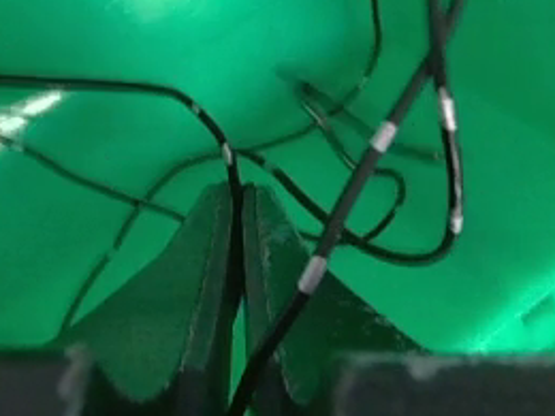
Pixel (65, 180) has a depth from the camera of 18 cm.
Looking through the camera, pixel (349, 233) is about 16 cm away.
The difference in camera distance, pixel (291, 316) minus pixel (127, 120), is -9 cm.
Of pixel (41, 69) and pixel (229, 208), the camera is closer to pixel (229, 208).
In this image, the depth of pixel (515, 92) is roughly 15 cm.
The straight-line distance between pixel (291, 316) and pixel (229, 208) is 4 cm.
